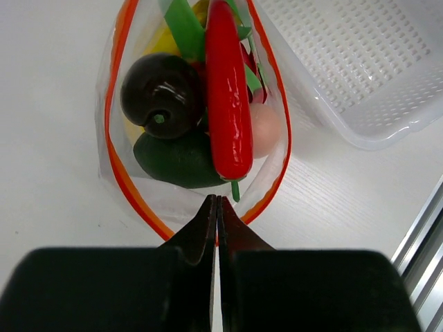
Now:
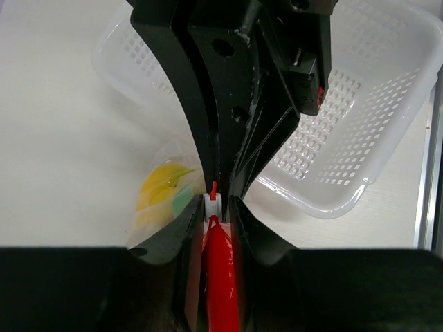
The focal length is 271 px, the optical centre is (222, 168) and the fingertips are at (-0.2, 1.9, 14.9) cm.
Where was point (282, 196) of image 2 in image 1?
[321, 107]
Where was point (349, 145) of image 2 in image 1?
[399, 99]
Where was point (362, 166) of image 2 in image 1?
[411, 112]
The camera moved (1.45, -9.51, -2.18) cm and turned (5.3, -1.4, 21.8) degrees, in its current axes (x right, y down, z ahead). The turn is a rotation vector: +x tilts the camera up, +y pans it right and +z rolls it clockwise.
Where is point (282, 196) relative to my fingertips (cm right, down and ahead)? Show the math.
In image 1: (321, 107)
Lens distortion: small
Without the rotation = (321, 107) rotated by (-5.3, 1.4, -21.8) degrees = (301, 99)
Disparity in y = 99 - 196 = -97 px
Pixels from centre = 99 - 168 = -69 px
Depth = (focal length * move down - pixels from centre * move ahead) / disparity = (271 * (-9.51) - (-69) * (-2.18)) / (-97) = (-2577.21 - 150.42) / (-97) = -2727.63 / (-97) = 28.1 cm
Right of the camera = (x - centre x) * depth / focal length = (282 - 222) * 28.1 / 271 = 6.2 cm
Down from the camera = (y - centre y) * depth / focal length = (196 - 168) * 28.1 / 271 = 2.9 cm
Offset = (right, down, depth) - fingertips = (6.2, 2.9, 28.1) - (-0.2, 1.9, 14.9) = (6.4, 1.0, 13.2) cm
If I closed now, would that point be between the fingertips? no
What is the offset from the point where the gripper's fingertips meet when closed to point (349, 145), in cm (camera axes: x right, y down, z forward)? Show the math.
In image 1: (399, 99)
Lens distortion: small
Without the rotation = (399, 99) rotated by (-5.3, 1.4, -21.8) degrees = (370, 63)
Disparity in y = 63 - 145 = -82 px
Pixels from centre = 63 - 168 = -105 px
Depth = (focal length * move down - pixels from centre * move ahead) / disparity = (271 * (-9.51) - (-105) * (-2.18)) / (-82) = (-2577.21 - 228.9) / (-82) = -2806.11 / (-82) = 34.2 cm
Right of the camera ~ 16.3 cm
Down from the camera ~ -2.9 cm
Offset = (right, down, depth) - fingertips = (16.3, -2.9, 34.2) - (-0.2, 1.9, 14.9) = (16.5, -4.8, 19.3) cm
If I closed now, would that point be between the fingertips? no
